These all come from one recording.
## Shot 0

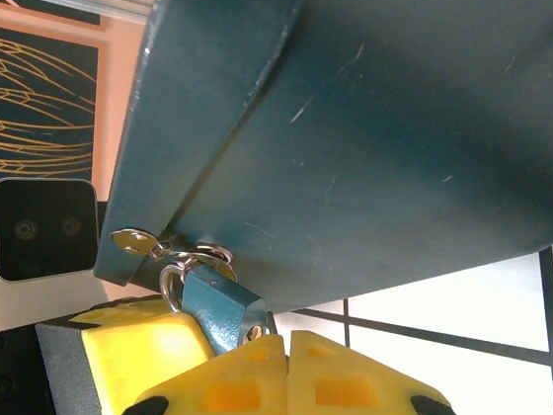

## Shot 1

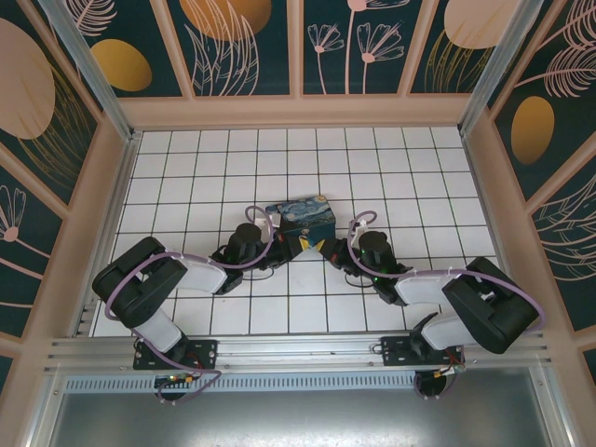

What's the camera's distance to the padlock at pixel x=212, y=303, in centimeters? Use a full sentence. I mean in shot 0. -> The camera is separated from the padlock at pixel x=212, y=303 by 10.7 cm.
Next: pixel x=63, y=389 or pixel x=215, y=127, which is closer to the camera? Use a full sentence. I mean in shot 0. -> Of pixel x=63, y=389 and pixel x=215, y=127, the lower depth value goes to pixel x=215, y=127.
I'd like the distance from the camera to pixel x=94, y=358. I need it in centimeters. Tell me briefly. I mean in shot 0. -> The distance between the lens and pixel x=94, y=358 is 11.2 cm.
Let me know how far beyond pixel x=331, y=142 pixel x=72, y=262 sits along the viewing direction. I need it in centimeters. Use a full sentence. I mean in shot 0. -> The distance from the camera to pixel x=72, y=262 exceeds that to pixel x=331, y=142 by 10.5 cm.
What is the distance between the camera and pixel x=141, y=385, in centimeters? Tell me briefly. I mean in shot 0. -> The camera's distance to pixel x=141, y=385 comes out to 11.0 cm.
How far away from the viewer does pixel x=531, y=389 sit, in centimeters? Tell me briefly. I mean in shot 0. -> The z-distance from the camera to pixel x=531, y=389 is 11.5 cm.
